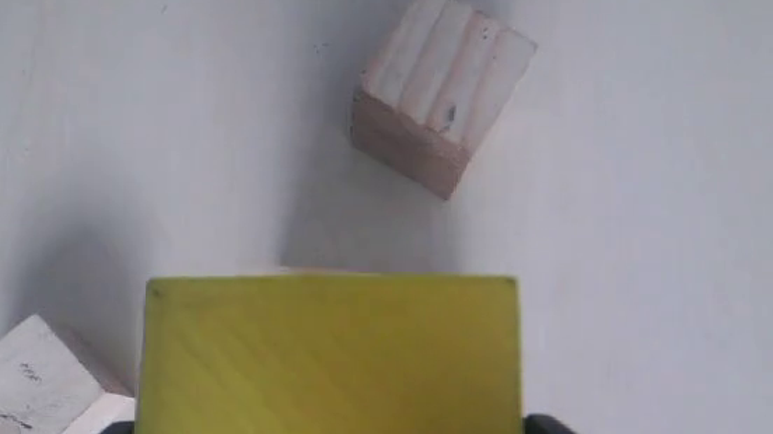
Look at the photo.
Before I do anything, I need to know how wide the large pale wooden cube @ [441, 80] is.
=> Edge to edge, the large pale wooden cube @ [441, 80] spans 0.049 m.
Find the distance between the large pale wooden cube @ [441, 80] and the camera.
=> The large pale wooden cube @ [441, 80] appears at a camera distance of 0.251 m.
